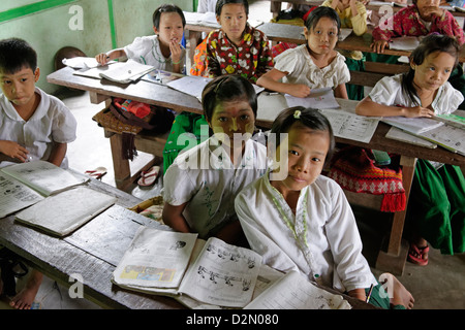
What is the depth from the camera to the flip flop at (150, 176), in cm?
309.2
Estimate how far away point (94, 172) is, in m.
2.988
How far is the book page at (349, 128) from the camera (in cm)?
216.2
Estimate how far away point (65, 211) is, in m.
1.534
